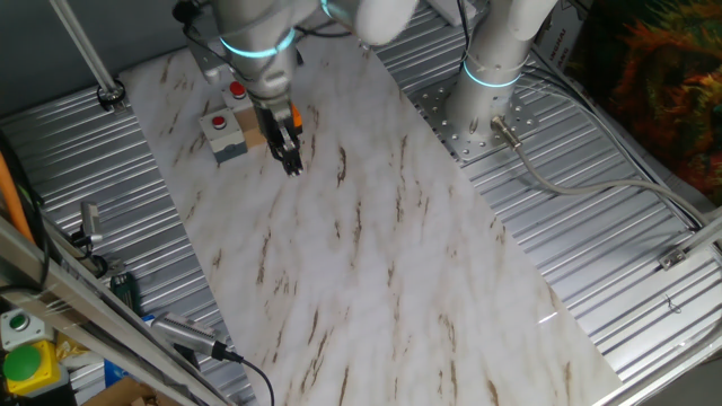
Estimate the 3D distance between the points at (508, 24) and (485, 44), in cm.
7.5
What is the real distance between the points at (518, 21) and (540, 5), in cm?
4.5
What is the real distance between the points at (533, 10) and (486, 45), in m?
0.122
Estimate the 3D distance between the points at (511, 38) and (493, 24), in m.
0.044
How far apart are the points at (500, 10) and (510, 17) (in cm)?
2.4
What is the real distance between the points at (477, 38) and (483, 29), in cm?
2.6
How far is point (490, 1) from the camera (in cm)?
94.6
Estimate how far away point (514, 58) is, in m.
1.023
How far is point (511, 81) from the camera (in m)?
1.093
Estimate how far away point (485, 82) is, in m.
1.086
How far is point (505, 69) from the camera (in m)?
1.047
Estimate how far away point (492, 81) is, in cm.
107.8
